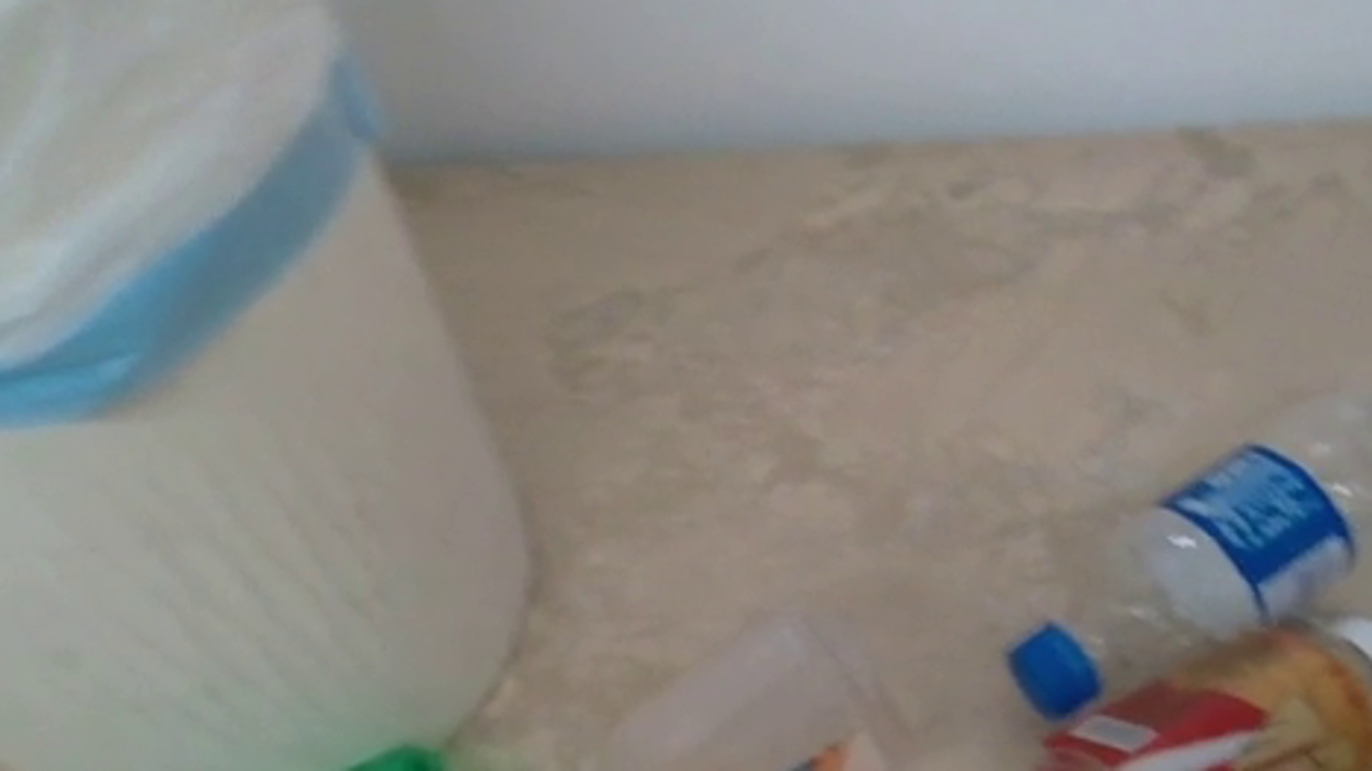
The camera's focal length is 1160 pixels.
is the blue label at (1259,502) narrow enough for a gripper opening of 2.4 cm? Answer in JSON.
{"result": false}
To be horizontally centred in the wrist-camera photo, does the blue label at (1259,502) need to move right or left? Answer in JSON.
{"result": "left"}
